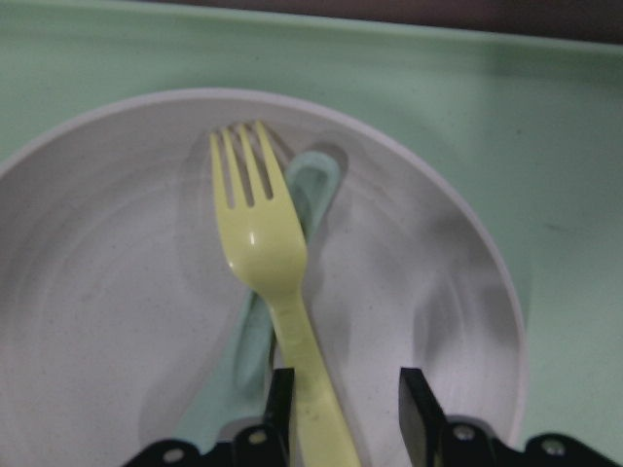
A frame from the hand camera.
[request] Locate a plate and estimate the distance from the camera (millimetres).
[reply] (98,293), 162 mm
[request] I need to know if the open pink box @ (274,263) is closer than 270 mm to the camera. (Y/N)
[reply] I don't see the open pink box anywhere in the frame.
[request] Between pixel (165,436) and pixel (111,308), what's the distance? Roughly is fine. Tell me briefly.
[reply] Roughly 56 mm in a straight line.
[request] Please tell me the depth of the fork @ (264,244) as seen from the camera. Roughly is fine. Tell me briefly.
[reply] Maybe 138 mm.
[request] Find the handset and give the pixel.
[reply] I can't spot any handset.
